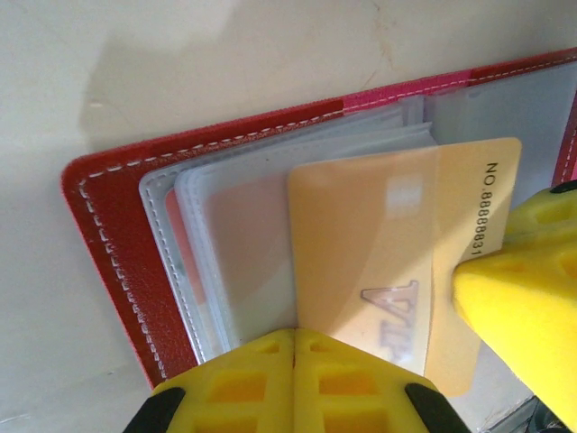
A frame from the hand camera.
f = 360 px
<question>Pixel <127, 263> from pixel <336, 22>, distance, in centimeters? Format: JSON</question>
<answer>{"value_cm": 6.7}</answer>
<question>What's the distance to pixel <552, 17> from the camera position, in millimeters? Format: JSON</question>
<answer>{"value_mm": 106}</answer>
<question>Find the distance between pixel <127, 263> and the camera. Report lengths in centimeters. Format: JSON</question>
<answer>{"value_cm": 7.3}</answer>
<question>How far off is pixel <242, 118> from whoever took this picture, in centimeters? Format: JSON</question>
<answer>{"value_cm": 7.3}</answer>
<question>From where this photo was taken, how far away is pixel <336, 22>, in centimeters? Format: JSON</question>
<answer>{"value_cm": 7.5}</answer>
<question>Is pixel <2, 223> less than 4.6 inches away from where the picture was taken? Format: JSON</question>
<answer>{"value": true}</answer>
